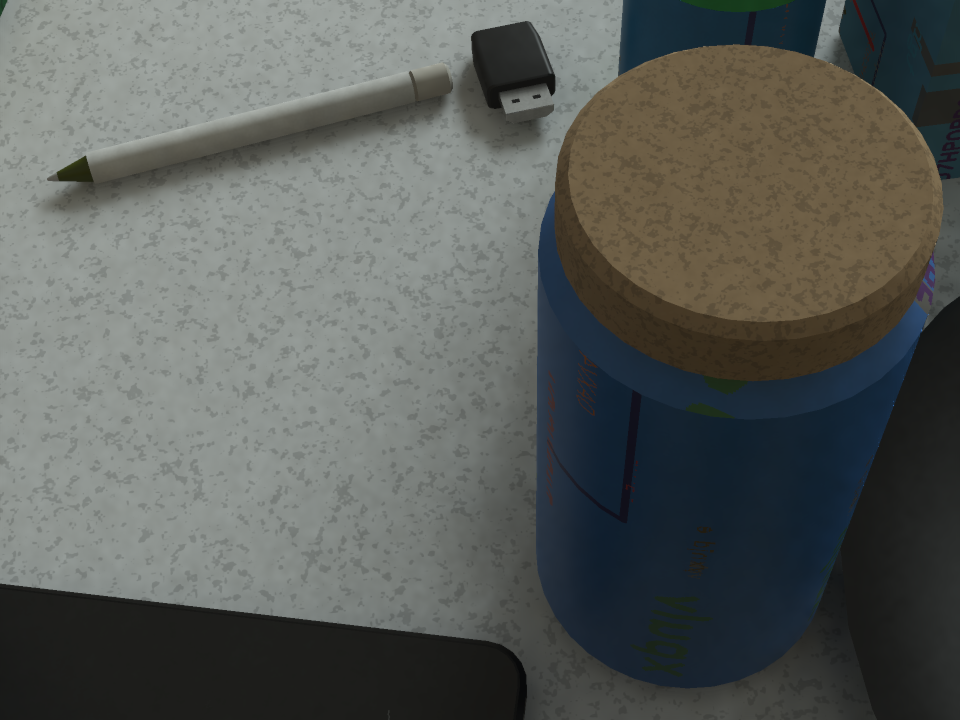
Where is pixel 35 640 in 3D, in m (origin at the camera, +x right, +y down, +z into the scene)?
(-0.100, 0.063, 0.341)

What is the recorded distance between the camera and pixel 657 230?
0.235 m

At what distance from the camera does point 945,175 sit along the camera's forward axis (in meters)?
0.416

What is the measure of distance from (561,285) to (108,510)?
6.44 inches

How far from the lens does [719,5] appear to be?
36.4cm

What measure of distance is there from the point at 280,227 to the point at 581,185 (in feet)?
0.620

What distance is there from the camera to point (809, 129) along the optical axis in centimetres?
24.5

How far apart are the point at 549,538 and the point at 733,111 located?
109 millimetres

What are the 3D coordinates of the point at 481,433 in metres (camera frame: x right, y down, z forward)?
(0.000, 0.018, 0.377)

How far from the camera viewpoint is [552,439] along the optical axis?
0.284m

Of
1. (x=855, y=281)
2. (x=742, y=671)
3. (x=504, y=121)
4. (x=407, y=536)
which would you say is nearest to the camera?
(x=855, y=281)

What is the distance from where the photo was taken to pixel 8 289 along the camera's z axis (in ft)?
1.332

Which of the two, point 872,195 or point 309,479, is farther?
point 309,479

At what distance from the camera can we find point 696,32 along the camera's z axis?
1.225 ft

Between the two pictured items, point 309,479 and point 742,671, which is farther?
point 309,479

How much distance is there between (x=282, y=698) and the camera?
332 mm
